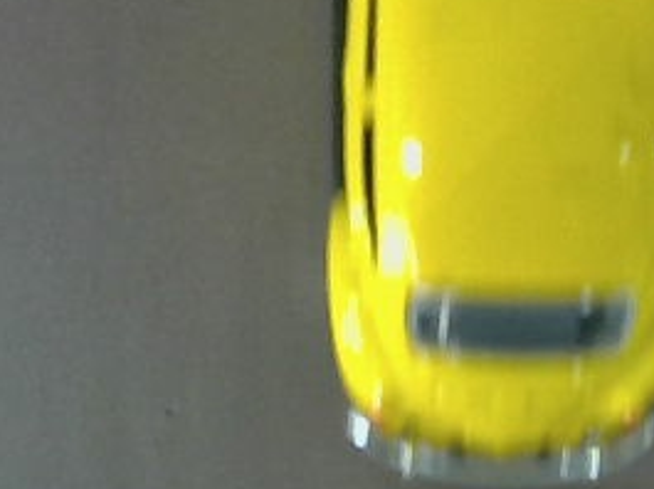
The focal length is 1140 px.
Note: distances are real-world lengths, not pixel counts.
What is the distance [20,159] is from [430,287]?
0.230ft

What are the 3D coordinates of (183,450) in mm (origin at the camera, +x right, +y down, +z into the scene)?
(-21, 31, 170)

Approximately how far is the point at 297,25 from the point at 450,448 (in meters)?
0.07

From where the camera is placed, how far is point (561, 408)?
5.18 inches

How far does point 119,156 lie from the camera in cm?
16.9

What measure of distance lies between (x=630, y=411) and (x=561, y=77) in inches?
1.56

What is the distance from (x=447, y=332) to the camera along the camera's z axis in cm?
13.1

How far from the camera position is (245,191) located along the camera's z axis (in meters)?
0.17

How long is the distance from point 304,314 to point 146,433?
3.0 cm

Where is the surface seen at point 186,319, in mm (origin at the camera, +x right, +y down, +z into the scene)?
(-21, 11, 169)

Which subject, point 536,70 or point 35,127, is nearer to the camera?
point 536,70

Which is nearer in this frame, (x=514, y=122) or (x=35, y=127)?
(x=514, y=122)

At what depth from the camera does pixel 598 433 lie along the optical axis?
5.25 inches

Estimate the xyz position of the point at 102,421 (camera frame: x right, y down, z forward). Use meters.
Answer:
(-0.033, 0.026, 0.170)

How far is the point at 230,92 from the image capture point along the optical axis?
0.552 ft

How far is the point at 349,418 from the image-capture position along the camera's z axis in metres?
0.17

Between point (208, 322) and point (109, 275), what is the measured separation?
16 millimetres

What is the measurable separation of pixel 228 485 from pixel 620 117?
0.263 feet

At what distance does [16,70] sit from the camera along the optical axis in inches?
6.68

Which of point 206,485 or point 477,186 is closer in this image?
point 477,186

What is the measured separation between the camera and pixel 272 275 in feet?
0.55
